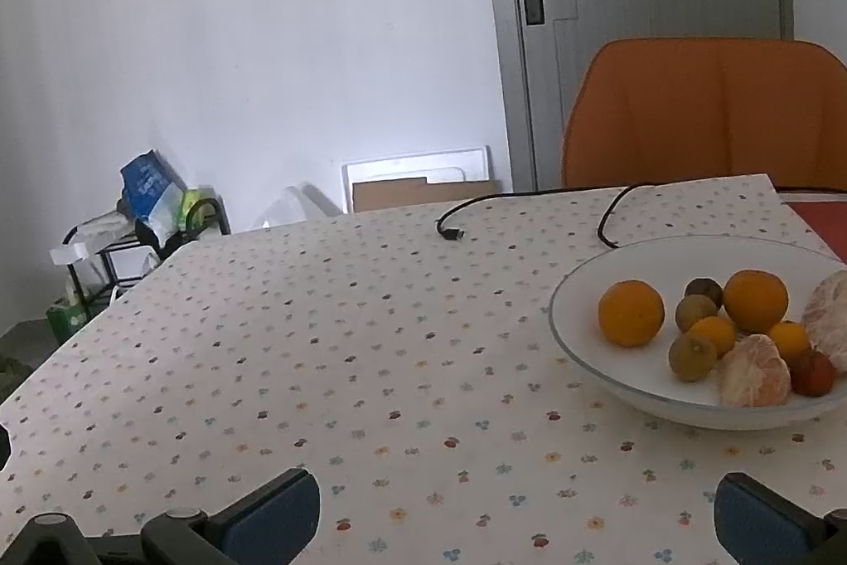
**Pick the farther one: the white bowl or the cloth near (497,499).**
white bowl

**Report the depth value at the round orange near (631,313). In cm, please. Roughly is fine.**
36

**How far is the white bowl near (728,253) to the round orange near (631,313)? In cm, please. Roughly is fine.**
11

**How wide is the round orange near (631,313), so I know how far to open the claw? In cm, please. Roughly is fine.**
4

